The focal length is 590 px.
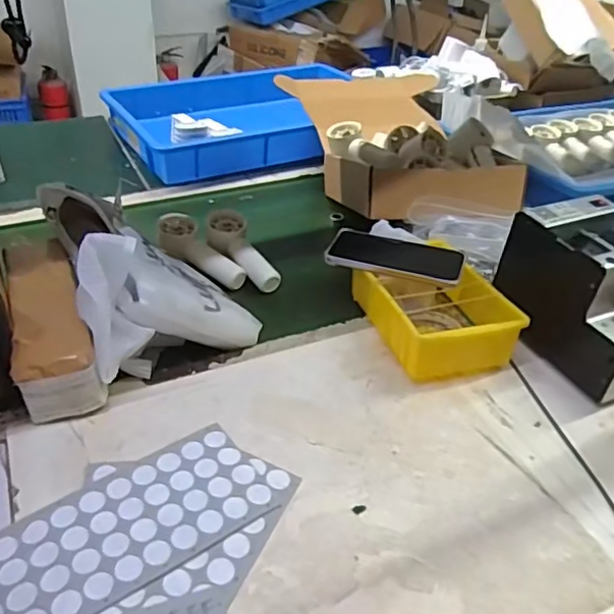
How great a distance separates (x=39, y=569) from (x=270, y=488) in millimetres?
197

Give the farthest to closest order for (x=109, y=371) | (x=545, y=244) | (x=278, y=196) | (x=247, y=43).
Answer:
(x=247, y=43), (x=278, y=196), (x=545, y=244), (x=109, y=371)

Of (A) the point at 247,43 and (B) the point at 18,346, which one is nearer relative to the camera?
(B) the point at 18,346

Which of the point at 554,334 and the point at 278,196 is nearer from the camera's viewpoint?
the point at 554,334

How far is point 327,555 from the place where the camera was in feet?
1.613

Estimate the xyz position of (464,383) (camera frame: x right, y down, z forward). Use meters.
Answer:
(0.175, 0.085, 0.670)

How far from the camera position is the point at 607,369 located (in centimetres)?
62.6

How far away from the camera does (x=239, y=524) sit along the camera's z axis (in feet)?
1.646

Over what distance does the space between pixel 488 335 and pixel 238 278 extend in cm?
32.0

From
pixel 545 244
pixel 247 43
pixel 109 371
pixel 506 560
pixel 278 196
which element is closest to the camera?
pixel 506 560

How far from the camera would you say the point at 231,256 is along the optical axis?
0.800m

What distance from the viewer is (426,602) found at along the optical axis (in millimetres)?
470

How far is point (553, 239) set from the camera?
64.6 cm

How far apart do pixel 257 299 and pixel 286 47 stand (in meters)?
2.166

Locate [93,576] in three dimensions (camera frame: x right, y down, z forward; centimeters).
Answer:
(-16.5, 20.8, 45.1)

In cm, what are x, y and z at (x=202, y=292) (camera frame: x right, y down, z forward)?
(-11.3, -1.5, 62.7)

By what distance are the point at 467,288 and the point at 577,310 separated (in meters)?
0.125

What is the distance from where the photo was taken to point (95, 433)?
56.3 cm

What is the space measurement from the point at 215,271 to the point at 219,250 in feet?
0.188

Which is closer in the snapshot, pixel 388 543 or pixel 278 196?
pixel 388 543

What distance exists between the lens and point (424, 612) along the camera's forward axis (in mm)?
464

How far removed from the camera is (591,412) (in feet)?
2.109

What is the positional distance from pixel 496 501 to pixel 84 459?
378mm
